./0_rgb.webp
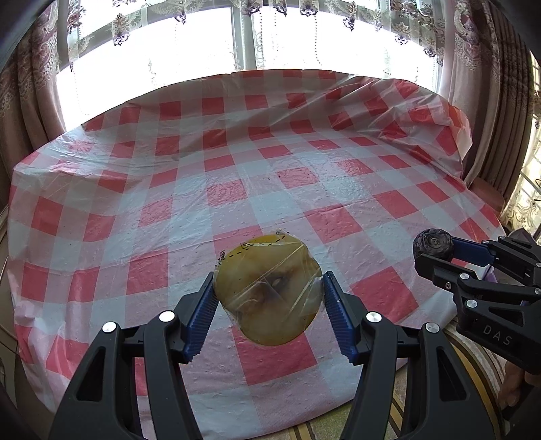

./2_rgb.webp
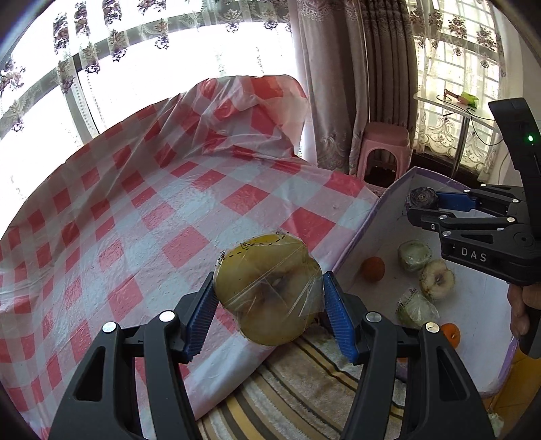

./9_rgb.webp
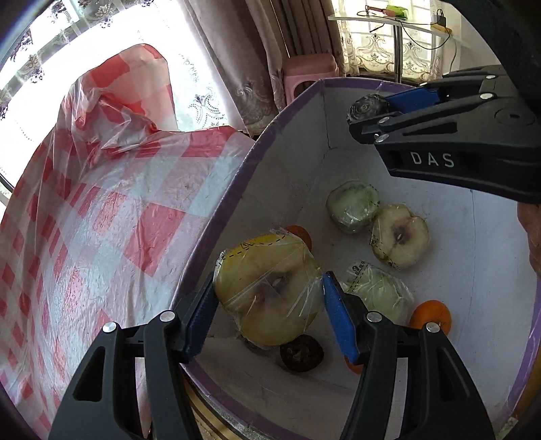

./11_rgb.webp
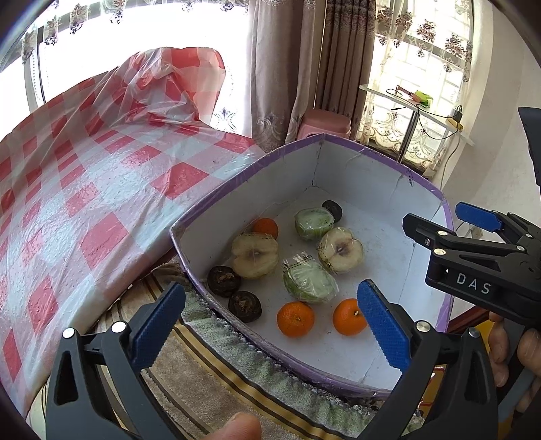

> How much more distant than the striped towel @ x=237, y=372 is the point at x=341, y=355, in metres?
0.092 metres
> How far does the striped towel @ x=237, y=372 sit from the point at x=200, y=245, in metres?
0.141 metres
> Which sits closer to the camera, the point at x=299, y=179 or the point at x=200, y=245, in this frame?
the point at x=200, y=245
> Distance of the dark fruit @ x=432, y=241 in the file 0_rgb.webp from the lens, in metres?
0.130 metres
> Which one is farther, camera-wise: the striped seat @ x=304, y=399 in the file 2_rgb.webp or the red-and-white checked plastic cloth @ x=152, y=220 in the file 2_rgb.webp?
the red-and-white checked plastic cloth
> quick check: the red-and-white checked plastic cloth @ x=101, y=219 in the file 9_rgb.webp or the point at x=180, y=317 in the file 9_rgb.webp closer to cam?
the point at x=180, y=317 in the file 9_rgb.webp
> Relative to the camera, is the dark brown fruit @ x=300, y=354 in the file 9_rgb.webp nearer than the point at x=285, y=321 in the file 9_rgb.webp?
no
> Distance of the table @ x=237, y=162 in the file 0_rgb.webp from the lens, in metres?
0.371 metres
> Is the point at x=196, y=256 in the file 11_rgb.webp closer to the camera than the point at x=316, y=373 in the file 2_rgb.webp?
no
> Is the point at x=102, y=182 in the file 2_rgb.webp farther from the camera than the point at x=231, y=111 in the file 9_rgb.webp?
no
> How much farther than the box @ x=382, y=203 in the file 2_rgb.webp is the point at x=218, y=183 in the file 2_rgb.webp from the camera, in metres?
0.091 metres
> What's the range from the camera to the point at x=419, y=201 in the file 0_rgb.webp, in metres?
0.264 metres
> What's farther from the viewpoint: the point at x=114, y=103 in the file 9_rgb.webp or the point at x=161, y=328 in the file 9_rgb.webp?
the point at x=114, y=103 in the file 9_rgb.webp
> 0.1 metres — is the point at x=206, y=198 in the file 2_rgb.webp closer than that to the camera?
no
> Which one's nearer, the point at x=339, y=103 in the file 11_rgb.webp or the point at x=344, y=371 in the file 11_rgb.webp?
the point at x=344, y=371 in the file 11_rgb.webp
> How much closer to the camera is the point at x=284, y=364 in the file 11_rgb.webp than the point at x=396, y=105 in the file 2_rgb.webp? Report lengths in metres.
0.946 metres
